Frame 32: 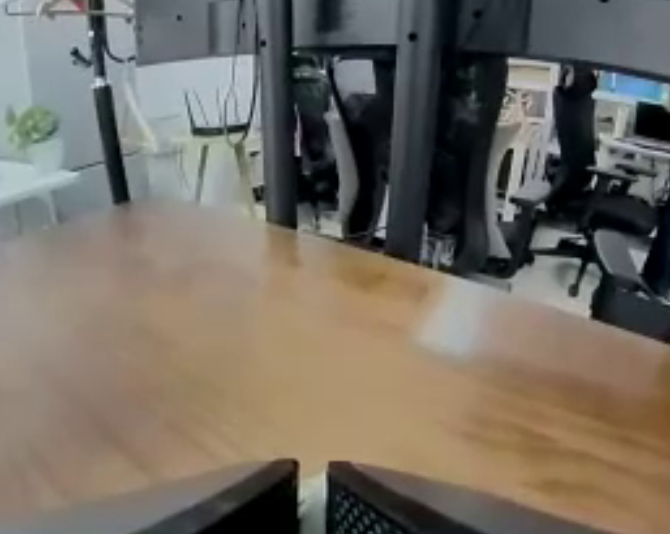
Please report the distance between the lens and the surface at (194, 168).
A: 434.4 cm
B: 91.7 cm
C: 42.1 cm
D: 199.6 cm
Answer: D: 199.6 cm
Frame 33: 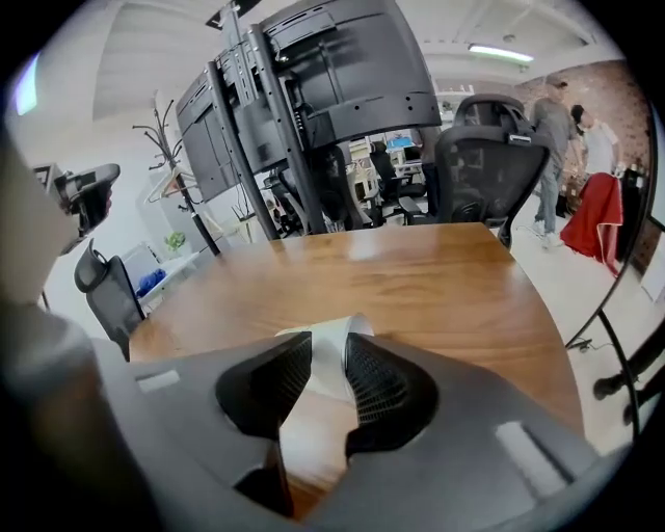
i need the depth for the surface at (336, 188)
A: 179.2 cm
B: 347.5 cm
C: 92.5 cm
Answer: C: 92.5 cm
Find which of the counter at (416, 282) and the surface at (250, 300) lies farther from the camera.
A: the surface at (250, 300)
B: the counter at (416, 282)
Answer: A: the surface at (250, 300)
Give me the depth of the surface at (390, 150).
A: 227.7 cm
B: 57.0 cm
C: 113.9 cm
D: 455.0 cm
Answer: A: 227.7 cm
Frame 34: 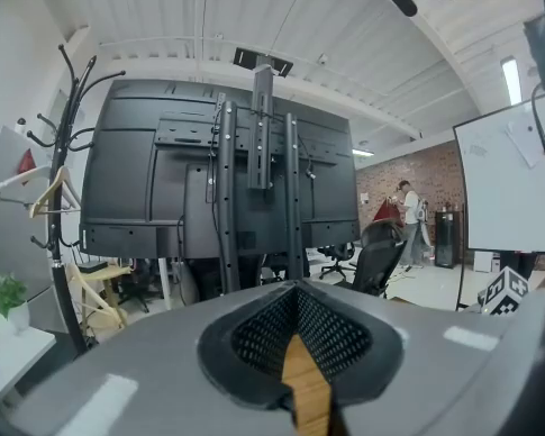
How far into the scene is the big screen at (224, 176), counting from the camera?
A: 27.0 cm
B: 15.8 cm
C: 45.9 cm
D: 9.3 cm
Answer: C: 45.9 cm
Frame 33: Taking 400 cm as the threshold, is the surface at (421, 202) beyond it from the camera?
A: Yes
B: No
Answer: B: No
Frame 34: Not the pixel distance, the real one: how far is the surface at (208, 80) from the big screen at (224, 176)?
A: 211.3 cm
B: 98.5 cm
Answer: A: 211.3 cm
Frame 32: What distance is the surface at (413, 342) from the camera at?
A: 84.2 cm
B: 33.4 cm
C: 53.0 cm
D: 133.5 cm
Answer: B: 33.4 cm
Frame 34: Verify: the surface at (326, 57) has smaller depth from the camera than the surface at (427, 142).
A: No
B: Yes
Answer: B: Yes
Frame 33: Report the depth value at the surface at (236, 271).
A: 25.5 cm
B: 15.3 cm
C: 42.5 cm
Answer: C: 42.5 cm
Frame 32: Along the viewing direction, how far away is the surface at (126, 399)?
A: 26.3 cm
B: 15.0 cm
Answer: A: 26.3 cm
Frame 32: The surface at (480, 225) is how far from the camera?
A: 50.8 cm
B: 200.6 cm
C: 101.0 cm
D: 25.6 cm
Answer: C: 101.0 cm
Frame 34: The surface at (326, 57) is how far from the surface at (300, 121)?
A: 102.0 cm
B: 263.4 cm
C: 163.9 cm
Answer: C: 163.9 cm
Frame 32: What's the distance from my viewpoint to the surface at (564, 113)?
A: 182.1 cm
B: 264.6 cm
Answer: A: 182.1 cm
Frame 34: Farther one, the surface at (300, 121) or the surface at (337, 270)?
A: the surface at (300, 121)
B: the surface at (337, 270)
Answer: B: the surface at (337, 270)
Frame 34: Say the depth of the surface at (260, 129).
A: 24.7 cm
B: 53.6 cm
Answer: B: 53.6 cm
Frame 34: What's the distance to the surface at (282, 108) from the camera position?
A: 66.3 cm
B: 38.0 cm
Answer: A: 66.3 cm
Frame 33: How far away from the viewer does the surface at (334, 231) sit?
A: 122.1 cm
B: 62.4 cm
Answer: B: 62.4 cm
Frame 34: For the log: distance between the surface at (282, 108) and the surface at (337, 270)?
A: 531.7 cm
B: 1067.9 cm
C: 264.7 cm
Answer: C: 264.7 cm
